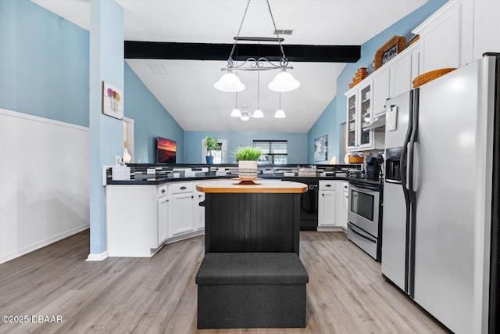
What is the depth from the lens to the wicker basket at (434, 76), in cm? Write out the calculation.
Opposite edges: (412, 87), (454, 67)
Real span across the line of sight ≈ 36.2 cm
Span in pixels = √((454 − 412)² + (87 − 67)²) = 47 px
Focal length ≈ 260 px
Distance = focal length × real span ÷ span in pixels = 260 × 36.2 ÷ 47 = 200.3 cm
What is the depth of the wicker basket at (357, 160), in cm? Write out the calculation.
Opposite edges: (348, 159), (364, 159)
Real span across the line of sight ≈ 28.6 cm
Span in pixels = 364 − 348 = 16 px
Distance = focal length × real span ÷ span in pixels = 260 × 28.6 ÷ 16 = 464.8 cm
